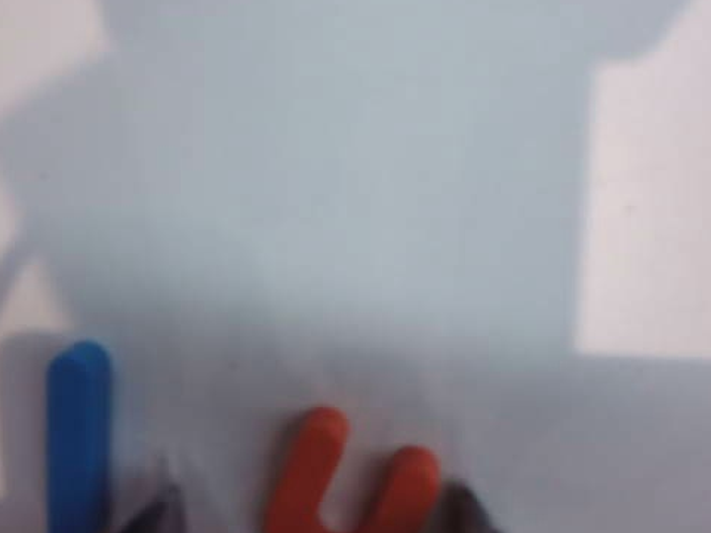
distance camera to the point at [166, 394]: 103 mm
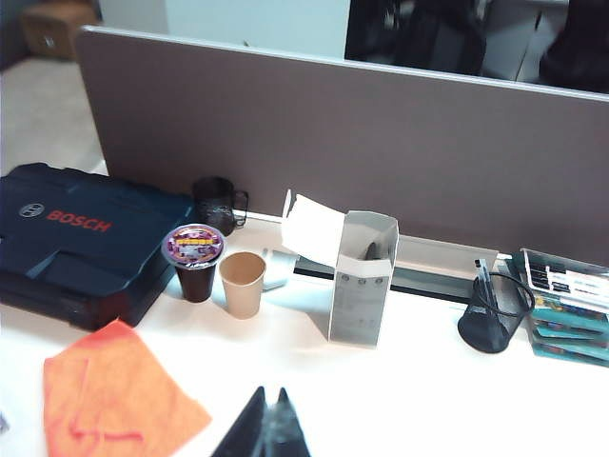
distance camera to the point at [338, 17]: 2136 mm
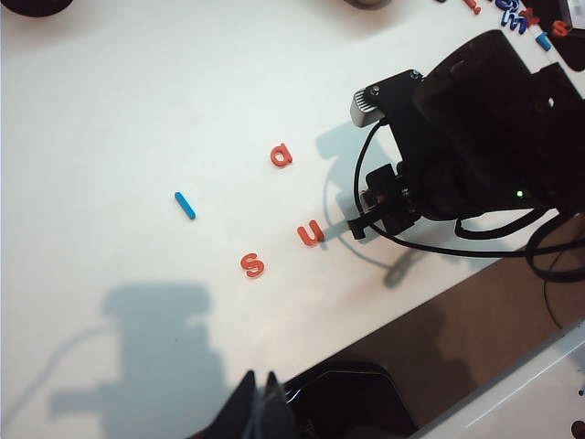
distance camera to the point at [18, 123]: 420 mm
